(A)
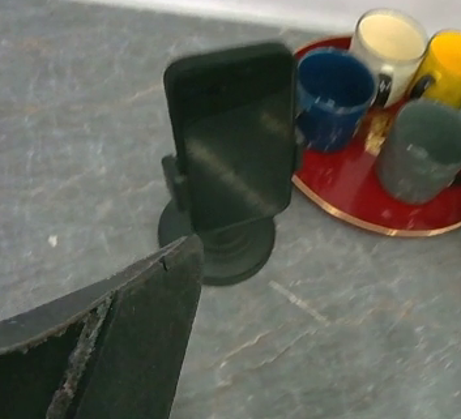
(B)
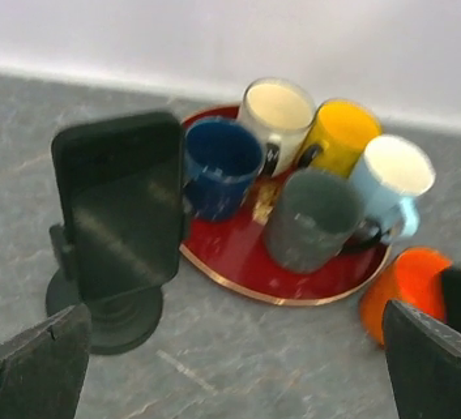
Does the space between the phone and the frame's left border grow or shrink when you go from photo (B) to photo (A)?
grow
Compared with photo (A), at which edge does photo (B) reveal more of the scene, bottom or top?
top
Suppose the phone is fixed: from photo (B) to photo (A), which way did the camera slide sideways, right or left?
left
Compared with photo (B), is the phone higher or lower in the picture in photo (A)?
higher
